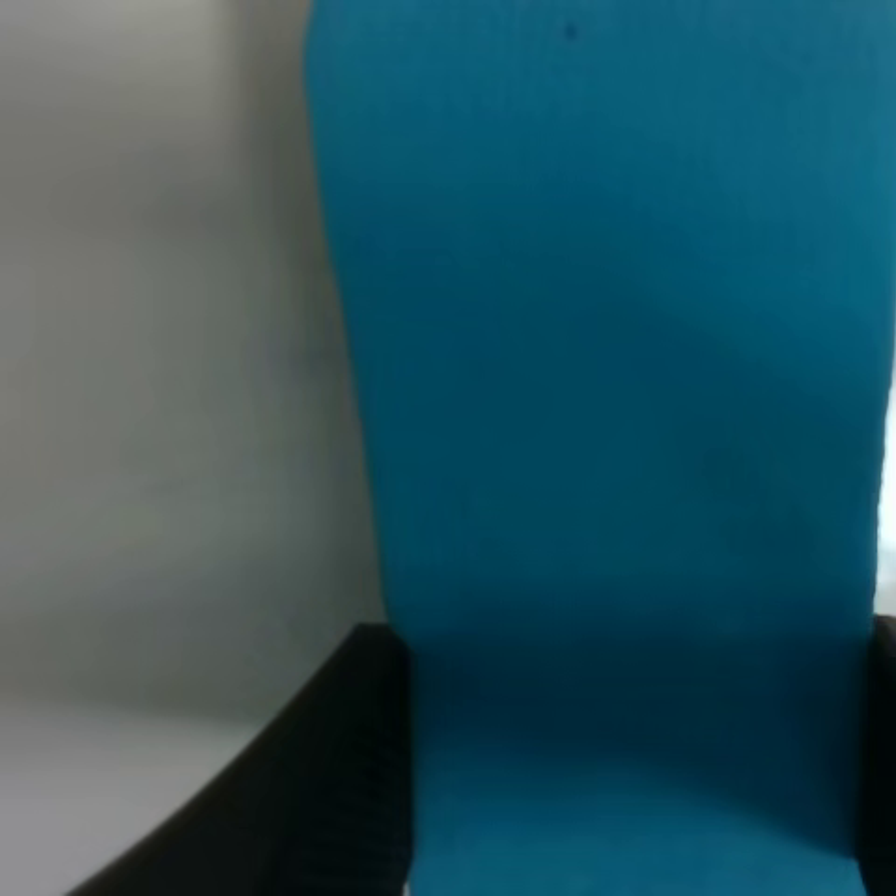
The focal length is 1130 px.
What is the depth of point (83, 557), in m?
0.129
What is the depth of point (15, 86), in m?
0.113
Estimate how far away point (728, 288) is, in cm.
9.9
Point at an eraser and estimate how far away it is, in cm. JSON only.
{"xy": [613, 430], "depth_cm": 10.2}
